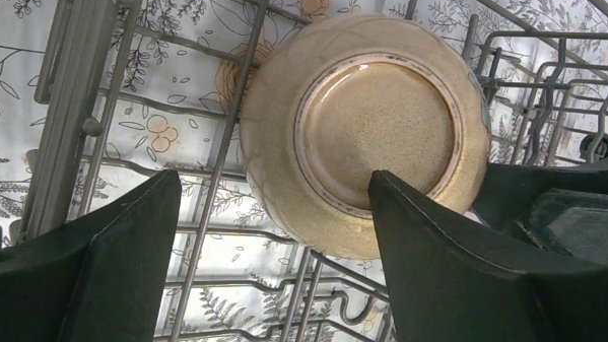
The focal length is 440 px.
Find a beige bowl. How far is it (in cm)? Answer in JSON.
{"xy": [362, 104], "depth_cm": 15.5}
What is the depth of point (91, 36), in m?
0.091
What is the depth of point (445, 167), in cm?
15.2
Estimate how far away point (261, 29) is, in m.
0.217
